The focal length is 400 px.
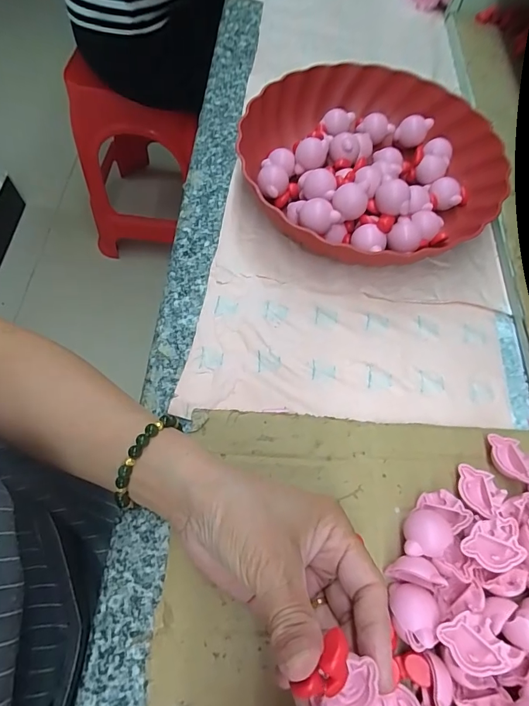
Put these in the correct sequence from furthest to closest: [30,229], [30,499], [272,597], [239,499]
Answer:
1. [30,229]
2. [30,499]
3. [239,499]
4. [272,597]

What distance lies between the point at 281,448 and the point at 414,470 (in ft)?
0.312

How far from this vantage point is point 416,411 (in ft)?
1.021

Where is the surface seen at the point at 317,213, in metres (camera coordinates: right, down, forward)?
(0.044, -0.114, 0.330)

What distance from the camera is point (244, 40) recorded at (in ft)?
1.782

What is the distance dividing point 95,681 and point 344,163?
0.437 metres

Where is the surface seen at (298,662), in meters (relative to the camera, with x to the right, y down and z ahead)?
(0.013, 0.122, 0.158)

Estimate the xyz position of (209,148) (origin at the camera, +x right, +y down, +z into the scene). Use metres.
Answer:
(-0.060, -0.220, 0.433)

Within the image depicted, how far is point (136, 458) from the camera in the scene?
23.6 centimetres

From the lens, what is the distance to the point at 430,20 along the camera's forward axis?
1.867 feet

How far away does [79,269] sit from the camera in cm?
134.6

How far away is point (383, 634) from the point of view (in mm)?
185

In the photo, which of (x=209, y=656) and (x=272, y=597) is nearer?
(x=272, y=597)

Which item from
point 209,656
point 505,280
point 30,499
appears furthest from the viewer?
point 505,280

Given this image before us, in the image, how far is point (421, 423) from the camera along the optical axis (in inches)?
12.11

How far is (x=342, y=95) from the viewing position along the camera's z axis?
45.2 cm

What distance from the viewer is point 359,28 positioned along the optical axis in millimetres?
546

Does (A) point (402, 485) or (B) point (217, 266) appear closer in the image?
(A) point (402, 485)

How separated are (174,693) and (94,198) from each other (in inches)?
47.72

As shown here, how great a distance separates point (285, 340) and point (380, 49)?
0.453 m

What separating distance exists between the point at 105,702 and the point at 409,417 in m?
0.262

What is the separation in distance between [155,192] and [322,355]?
4.866 feet

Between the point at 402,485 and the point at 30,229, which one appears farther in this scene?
the point at 30,229
